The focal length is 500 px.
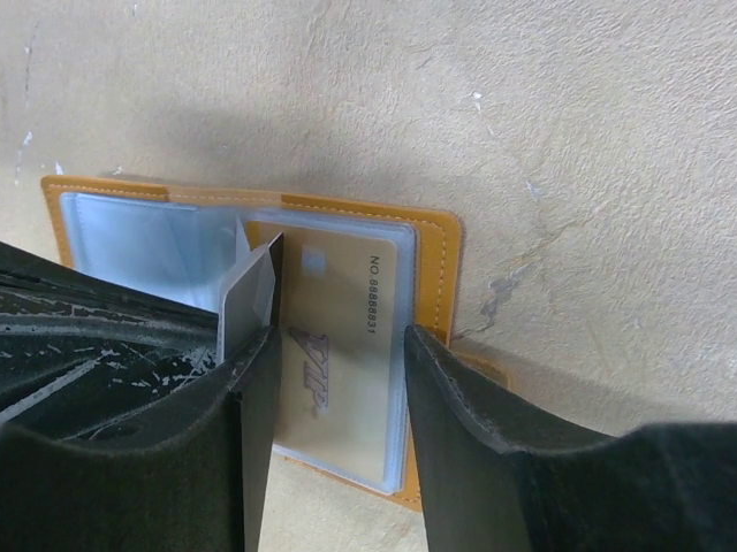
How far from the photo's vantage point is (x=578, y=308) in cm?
13.3

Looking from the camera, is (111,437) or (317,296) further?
(317,296)

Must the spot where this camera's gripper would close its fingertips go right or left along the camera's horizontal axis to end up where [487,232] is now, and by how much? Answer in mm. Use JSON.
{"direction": "right", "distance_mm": 40}

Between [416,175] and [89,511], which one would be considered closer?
[89,511]

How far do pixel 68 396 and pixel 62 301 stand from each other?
2.3 centimetres

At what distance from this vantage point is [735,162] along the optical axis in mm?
110

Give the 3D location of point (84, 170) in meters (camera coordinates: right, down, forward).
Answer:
(-0.117, -0.043, 0.200)

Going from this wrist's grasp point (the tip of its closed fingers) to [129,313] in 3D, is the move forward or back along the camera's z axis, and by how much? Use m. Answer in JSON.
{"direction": "back", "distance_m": 0.031}

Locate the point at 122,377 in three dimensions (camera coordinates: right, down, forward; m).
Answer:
(-0.061, 0.025, 0.121)

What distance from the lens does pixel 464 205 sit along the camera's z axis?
0.452 feet

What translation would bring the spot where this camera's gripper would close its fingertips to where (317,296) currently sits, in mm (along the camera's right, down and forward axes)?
(-9, -11, 16)

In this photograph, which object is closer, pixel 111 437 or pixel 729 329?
pixel 111 437

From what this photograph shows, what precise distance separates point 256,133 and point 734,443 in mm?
150

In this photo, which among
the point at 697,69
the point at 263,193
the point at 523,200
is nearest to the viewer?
the point at 697,69

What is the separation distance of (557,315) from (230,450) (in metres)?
0.091

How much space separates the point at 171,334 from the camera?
12.1 centimetres

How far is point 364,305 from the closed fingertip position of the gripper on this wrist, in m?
0.015

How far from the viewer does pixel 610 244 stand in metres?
0.125

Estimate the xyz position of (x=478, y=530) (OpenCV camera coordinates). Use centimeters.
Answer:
(1.6, 3.8, 7.3)

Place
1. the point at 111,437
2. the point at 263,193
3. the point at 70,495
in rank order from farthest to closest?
the point at 263,193, the point at 111,437, the point at 70,495

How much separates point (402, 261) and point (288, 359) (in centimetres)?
5.9

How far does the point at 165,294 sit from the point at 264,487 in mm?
93

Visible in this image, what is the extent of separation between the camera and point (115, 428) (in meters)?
0.074

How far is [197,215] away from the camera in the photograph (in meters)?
0.173

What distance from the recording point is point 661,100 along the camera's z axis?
0.369ft

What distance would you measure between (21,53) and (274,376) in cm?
17.2

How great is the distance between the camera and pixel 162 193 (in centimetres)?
18.2
